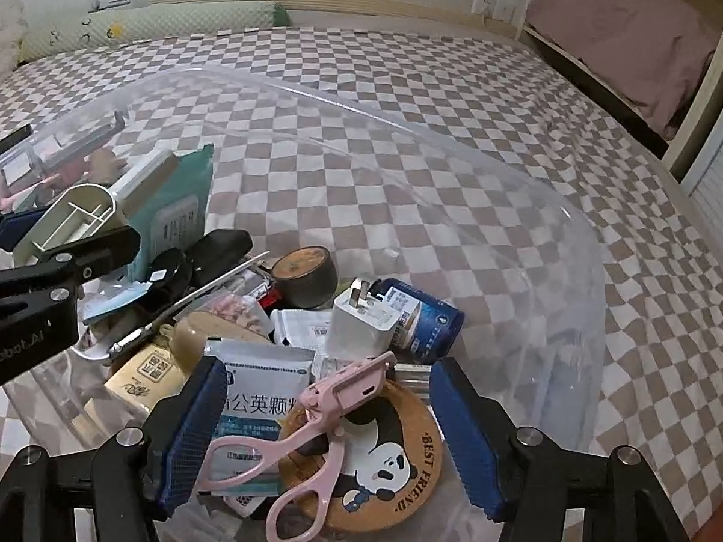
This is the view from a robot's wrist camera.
In the image, the green wipes pack at column 174, row 209 is, relative to the blue can at column 429, row 323, on the left.
The horizontal direction the white charger at column 357, row 323 must move in the image to reach the green wipes pack at column 174, row 209 is left.
From the medicine sachet at column 261, row 383, the spot where the white charger at column 357, row 323 is lies, in the camera's frame, 60 mm to the right, 31 mm up and 40 mm forward.
If the green wipes pack at column 174, row 209 were picked up and set down at the pink eyelash curler at column 337, row 398, it would have traveled across the image to the right.
To get to the spot where the tape roll at column 306, row 275 is, the medicine sachet at column 261, row 383 should go, by the camera's axes, 21 mm to the right, 63 mm up and 98 mm forward.
If the robot picked up the panda coaster at column 387, row 461, it would carry it to the medicine sachet at column 261, row 383 by moving it to the left in the frame.
the on-screen vertical direction for getting the pink eyelash curler at column 337, row 398 to the green wipes pack at column 174, row 209 is up
